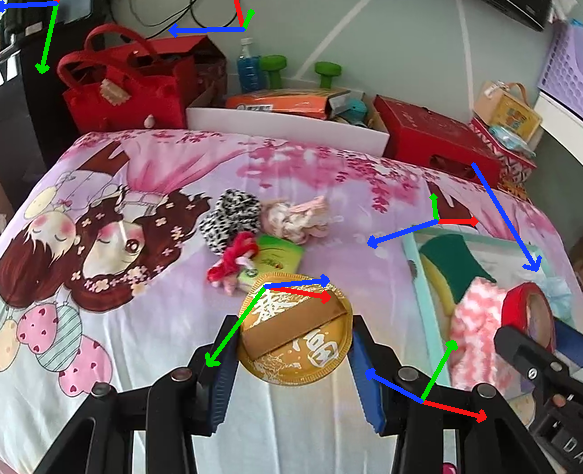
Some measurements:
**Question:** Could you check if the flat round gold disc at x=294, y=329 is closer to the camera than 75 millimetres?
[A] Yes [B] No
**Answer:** B

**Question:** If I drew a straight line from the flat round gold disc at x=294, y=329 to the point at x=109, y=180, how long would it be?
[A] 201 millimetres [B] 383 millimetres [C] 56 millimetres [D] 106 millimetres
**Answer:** B

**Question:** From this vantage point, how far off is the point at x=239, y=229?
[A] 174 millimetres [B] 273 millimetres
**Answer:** B

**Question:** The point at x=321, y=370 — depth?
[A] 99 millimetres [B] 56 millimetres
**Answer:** A

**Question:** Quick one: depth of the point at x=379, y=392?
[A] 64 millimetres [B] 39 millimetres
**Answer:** A

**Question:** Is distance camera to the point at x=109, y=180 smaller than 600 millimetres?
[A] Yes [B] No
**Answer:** A

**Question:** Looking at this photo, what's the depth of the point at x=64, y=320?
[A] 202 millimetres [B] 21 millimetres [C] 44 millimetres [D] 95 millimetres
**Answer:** A

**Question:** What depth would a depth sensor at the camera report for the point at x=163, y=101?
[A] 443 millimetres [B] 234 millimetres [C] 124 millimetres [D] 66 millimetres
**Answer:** A

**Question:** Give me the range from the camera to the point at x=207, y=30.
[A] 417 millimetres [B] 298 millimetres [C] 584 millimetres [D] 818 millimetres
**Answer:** C

